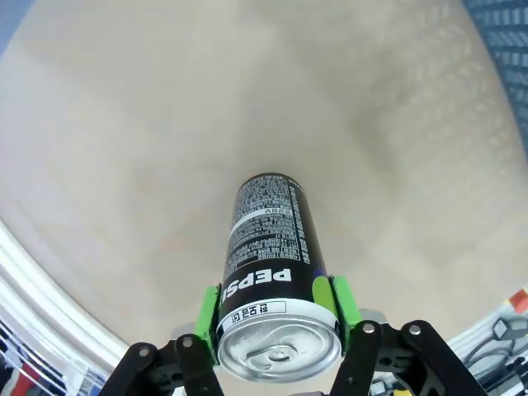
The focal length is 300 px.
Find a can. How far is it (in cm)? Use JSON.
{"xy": [277, 329], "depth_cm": 10.6}
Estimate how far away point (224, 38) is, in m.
0.186
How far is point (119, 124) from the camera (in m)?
0.215
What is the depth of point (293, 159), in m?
0.225
